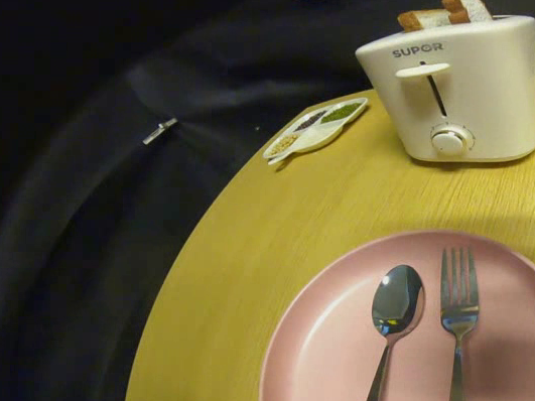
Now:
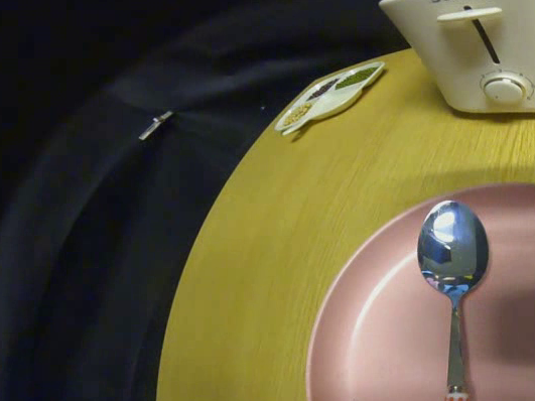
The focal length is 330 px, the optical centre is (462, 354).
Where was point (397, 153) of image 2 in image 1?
[356, 197]
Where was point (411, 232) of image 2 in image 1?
[356, 269]
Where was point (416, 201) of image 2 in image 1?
[365, 241]
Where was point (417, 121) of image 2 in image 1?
[381, 165]
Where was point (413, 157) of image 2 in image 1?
[369, 202]
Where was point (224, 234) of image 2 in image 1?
[202, 256]
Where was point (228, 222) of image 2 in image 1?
[207, 245]
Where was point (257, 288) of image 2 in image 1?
[226, 310]
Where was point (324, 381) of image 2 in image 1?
out of view
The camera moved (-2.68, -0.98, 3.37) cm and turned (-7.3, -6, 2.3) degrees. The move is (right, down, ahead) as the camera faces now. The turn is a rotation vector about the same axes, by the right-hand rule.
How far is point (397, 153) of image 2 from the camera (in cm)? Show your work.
In image 1: (356, 197)
Lens distortion: too large to triangulate
Depth by eye ≈ 22.6 cm
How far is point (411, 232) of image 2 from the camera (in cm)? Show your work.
In image 1: (356, 269)
Lens distortion: too large to triangulate
Depth by eye ≈ 17.6 cm
